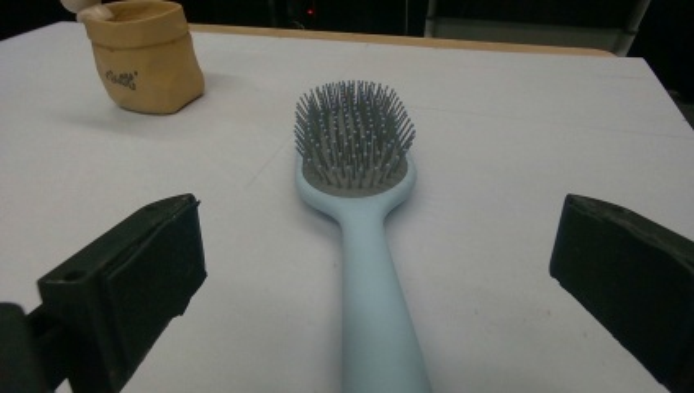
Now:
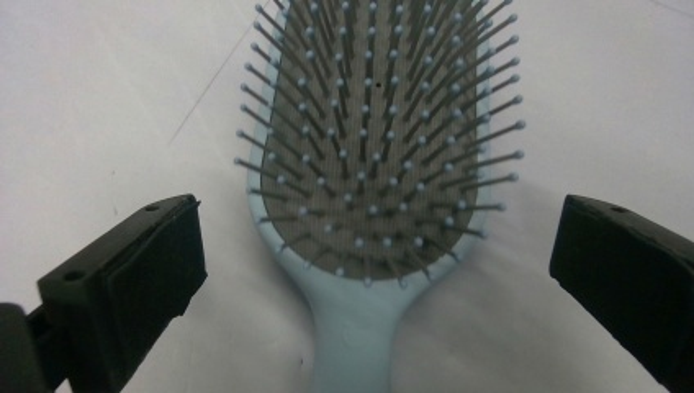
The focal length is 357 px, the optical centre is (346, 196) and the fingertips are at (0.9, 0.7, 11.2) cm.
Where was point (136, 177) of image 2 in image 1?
[227, 204]
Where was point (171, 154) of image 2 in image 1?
[246, 193]
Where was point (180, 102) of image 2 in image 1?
[249, 173]
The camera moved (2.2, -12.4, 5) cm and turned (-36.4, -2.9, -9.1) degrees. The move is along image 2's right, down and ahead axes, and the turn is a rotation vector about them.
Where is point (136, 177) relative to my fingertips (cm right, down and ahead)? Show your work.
Match in image 1: (227, 204)
Lens distortion: small
Corrected for the turn = (227, 204) rotated by (36.4, 2.9, 9.1) degrees = (243, -76)
Disparity in y = -76 − 177 = -253 px
Pixels from centre = -76 − 196 = -272 px
Depth = (focal length × move down − pixels from centre × move ahead) / disparity = (357 × (-12.4) − (-272) × 5) / (-253) = (-4426.8 − (-1360)) / (-253) = -3066.8 / (-253) = 12.1 cm
Right of the camera = (x − centre x) × depth / focal length = (136 − 346) × 12.1 / 357 = -7.1 cm
Down from the camera = (y − centre y) × depth / focal length = (177 − 196) × 12.1 / 357 = -0.6 cm
From the fingertips = (right, down, depth) − fingertips = (-7.1, -0.6, 12.1) − (0.9, 0.7, 11.2) = (-8.0, -1.3, 0.9) cm
Between the fingers? no
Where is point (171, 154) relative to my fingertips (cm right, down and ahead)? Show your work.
Match in image 1: (246, 193)
Lens distortion: small
Corrected for the turn = (246, 193) rotated by (36.4, 2.9, 9.1) degrees = (266, -90)
Disparity in y = -90 − 154 = -244 px
Pixels from centre = -90 − 196 = -286 px
Depth = (focal length × move down − pixels from centre × move ahead) / disparity = (357 × (-12.4) − (-286) × 5) / (-244) = (-4426.8 − (-1430)) / (-244) = -2996.8 / (-244) = 12.3 cm
Right of the camera = (x − centre x) × depth / focal length = (171 − 346) × 12.3 / 357 = -6.0 cm
Down from the camera = (y − centre y) × depth / focal length = (154 − 196) × 12.3 / 357 = -1.4 cm
From the fingertips = (right, down, depth) − fingertips = (-6.0, -1.4, 12.3) − (0.9, 0.7, 11.2) = (-6.9, -2.1, 1.1) cm
Between the fingers? no
